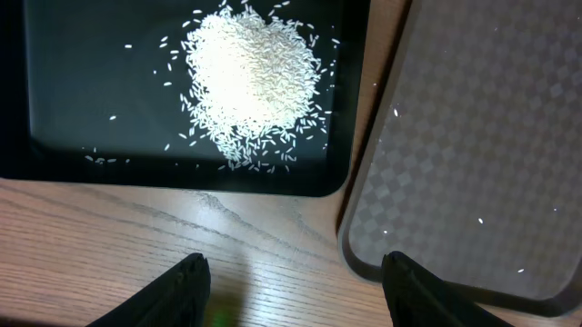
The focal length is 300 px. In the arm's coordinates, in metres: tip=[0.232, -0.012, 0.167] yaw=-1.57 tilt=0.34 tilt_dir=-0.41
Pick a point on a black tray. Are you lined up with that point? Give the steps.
Black tray: at (79, 80)
Spot straight below the gripper: (264, 173)
Gap right in the image ≈ -0.149 m
Gap up in the image ≈ 0.078 m
Image right, in the arm's axes = (cos(yaw), sin(yaw)) = (cos(-1.57), sin(-1.57)) = (0.001, -1.000)
Image up, in the arm's axes = (-sin(yaw), cos(yaw)) = (1.000, 0.001)
Move = gap right × image right + gap up × image up = -0.149 × (0.001, -1.000) + 0.078 × (1.000, 0.001) = (0.078, 0.149) m
Goal = tip + move = (0.232, -0.012) + (0.078, 0.149) = (0.310, 0.137) m
Distance to move = √(0.078² + 0.149²) = 0.168 m
Lined up (within 0.02 m)? 0.168 ≥ 0.02, so no
